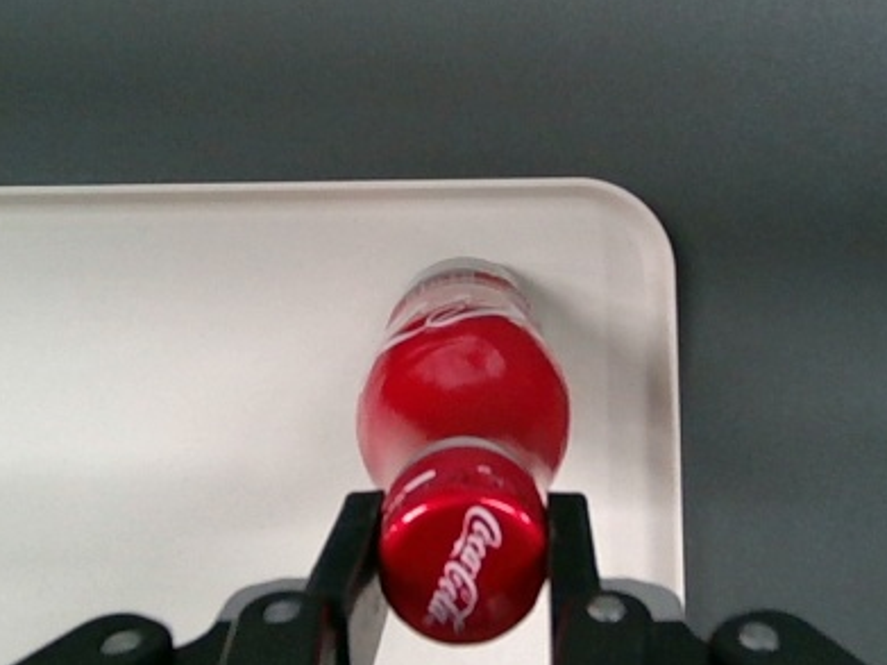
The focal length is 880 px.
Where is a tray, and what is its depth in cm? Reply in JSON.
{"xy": [62, 405], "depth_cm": 31.8}
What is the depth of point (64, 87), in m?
0.328
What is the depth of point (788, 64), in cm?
33.3
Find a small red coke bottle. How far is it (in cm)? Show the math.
Pixel: (466, 400)
Edges: (361, 450), (563, 450)
Size in the image = 563 - 361 = 202 px
True size: about 4.3 cm
Distance = focal length * true size / size in the image = 880 * 4.3 / 202 = 18.7 cm
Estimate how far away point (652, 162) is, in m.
0.328
